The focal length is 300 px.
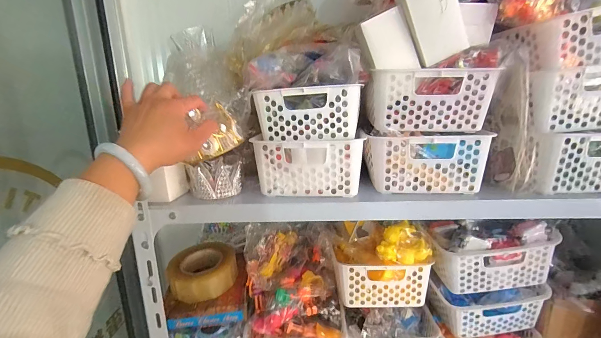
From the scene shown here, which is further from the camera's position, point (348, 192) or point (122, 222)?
point (348, 192)

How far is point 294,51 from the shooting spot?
476 mm

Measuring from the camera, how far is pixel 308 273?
0.585 metres

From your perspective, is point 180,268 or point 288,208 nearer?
point 288,208

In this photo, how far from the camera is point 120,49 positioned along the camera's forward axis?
672mm

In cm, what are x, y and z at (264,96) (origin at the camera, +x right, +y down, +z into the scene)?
(-5.5, -11.1, 45.6)

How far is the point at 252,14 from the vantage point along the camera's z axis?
0.478 metres

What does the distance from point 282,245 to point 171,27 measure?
567mm

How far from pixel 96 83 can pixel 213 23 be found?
11.41 inches

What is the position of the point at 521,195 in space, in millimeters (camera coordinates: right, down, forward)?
(336, 41, 454)

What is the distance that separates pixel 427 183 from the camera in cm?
46.7

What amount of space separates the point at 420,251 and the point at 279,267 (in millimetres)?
269

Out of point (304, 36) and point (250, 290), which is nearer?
point (304, 36)

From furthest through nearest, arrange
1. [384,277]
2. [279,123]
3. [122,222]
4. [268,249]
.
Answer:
[268,249] → [384,277] → [279,123] → [122,222]

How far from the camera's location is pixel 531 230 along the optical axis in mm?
467

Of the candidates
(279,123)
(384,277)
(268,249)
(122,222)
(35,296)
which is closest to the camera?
(35,296)

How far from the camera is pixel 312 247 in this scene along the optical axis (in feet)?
2.023

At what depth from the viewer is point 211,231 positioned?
0.777 m

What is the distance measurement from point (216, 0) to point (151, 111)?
46.2 cm

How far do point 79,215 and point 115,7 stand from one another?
1.891 feet

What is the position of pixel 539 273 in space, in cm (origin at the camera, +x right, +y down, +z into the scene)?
(39.1, 17.1, 48.8)

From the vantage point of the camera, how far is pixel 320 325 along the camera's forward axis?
54.0 centimetres

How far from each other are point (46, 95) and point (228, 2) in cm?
53.1
